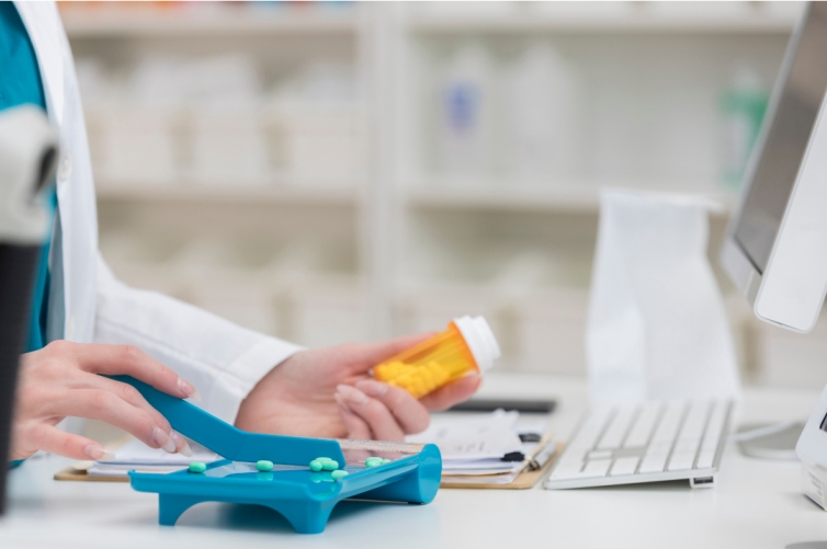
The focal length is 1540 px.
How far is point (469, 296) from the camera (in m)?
2.456
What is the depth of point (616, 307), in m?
1.552
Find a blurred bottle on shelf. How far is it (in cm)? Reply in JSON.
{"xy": [541, 115], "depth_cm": 245.6}
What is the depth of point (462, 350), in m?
1.221
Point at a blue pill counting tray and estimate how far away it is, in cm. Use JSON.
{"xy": [287, 468], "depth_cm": 109.8}
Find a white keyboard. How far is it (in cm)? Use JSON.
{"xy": [644, 446], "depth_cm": 125.0}
